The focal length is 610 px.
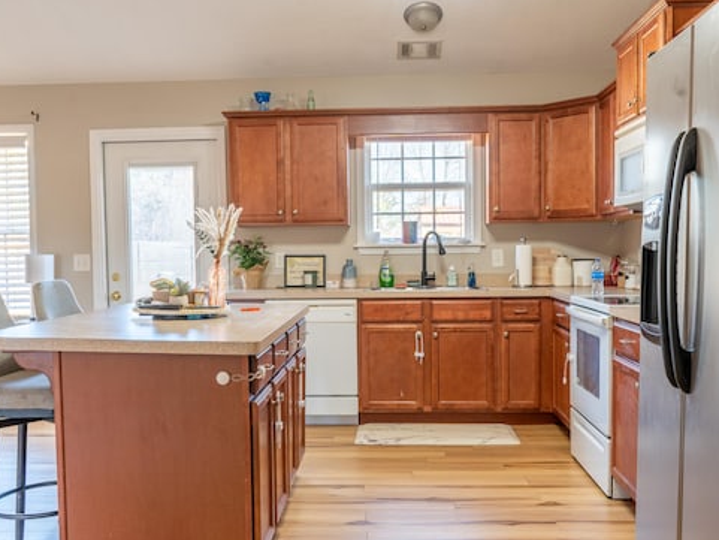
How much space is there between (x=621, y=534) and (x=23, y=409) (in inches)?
90.7

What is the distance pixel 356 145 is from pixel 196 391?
307cm

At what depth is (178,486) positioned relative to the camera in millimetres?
1845

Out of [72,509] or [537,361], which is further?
[537,361]

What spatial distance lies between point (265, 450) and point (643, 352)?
1216mm

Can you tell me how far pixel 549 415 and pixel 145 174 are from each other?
133 inches

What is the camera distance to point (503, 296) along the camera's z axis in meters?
3.98

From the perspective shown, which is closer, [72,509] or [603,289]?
[72,509]

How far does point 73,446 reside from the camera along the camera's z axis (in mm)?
1860

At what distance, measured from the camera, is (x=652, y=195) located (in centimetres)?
167

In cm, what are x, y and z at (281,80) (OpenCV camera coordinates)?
(-57, -139, 454)

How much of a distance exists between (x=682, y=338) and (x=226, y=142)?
12.2 feet

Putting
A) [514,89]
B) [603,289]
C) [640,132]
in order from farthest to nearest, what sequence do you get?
[514,89]
[603,289]
[640,132]

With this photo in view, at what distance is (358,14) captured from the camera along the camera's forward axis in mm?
3919

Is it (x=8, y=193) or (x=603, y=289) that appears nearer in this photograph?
(x=603, y=289)

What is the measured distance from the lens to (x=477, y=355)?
4001mm

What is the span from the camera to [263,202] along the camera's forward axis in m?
4.29

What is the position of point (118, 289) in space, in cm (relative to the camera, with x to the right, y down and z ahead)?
(-181, 15, 462)

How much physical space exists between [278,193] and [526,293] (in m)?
1.81

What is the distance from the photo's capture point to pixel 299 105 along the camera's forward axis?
4501 millimetres

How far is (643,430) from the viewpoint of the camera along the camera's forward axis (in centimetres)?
176

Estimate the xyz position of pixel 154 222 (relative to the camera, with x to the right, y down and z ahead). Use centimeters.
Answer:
(-153, -36, 462)

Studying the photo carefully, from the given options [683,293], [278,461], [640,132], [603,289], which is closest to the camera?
[683,293]
